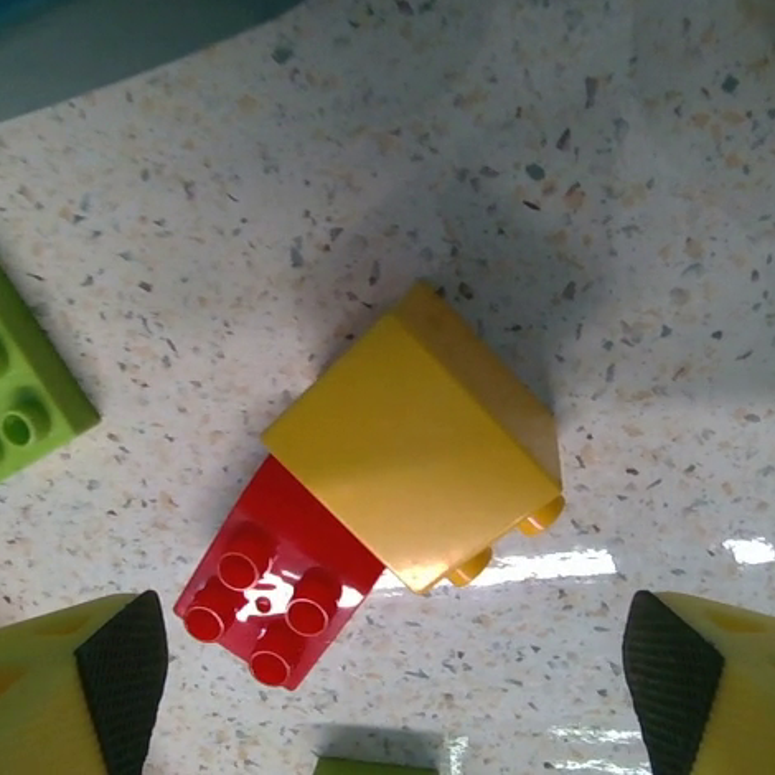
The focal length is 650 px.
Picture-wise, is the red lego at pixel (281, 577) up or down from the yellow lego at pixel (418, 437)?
Down.
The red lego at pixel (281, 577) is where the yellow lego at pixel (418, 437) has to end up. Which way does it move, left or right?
Left.
